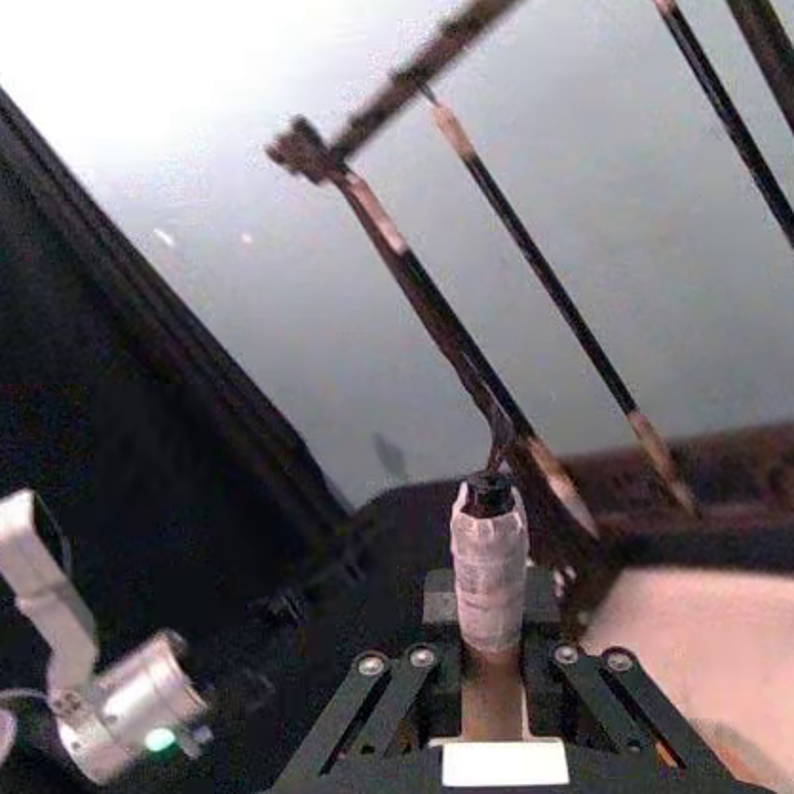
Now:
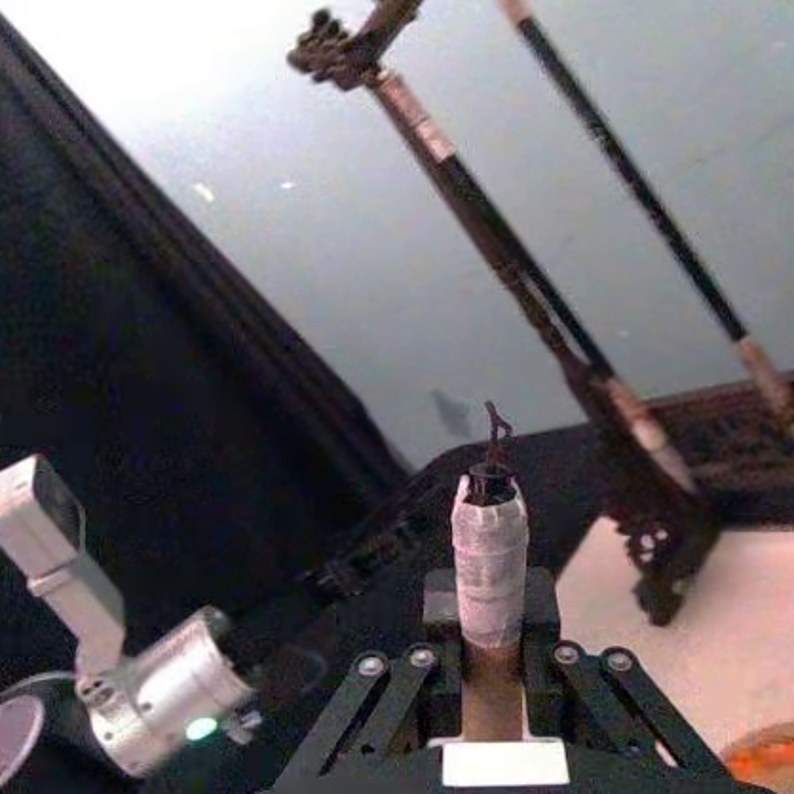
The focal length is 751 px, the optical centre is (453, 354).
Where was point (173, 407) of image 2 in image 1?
[122, 441]
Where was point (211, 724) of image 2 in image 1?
[170, 736]
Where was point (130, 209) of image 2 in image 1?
[89, 248]
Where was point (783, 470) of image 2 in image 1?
[668, 520]
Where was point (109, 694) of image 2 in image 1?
[77, 707]
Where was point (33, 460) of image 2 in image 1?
[28, 494]
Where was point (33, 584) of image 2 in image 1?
[23, 605]
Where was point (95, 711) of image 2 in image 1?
[64, 722]
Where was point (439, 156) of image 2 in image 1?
[397, 249]
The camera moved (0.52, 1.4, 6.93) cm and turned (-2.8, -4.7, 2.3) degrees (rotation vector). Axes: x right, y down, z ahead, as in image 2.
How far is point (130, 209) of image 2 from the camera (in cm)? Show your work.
Same point in image 1: (89, 248)
Lens distortion: small
With the camera's turn undone = (89, 248) rotated by (2.8, 4.7, -2.3) degrees = (155, 228)
Shift in x = 155 - 130 = 25 px
Pixels from centre = 155 - 453 = -298 px
Depth = (focal length * move right - pixels from centre * move ahead) / shift = (751 * 0.52 - (-298) * 6.93) / 25 = (390.52 - (-2065.14)) / 25 = 2455.66 / 25 = 98.2 cm
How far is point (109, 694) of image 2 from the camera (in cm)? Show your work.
Same point in image 1: (77, 707)
Lens distortion: small
With the camera's turn undone = (77, 707) rotated by (2.8, 4.7, -2.3) degrees = (171, 664)
Shift in x = 171 - 109 = 62 px
Pixels from centre = 171 - 453 = -282 px
Depth = (focal length * move right - pixels from centre * move ahead) / shift = (751 * 0.52 - (-282) * 6.93) / 62 = (390.52 - (-1954.26)) / 62 = 2344.78 / 62 = 37.8 cm
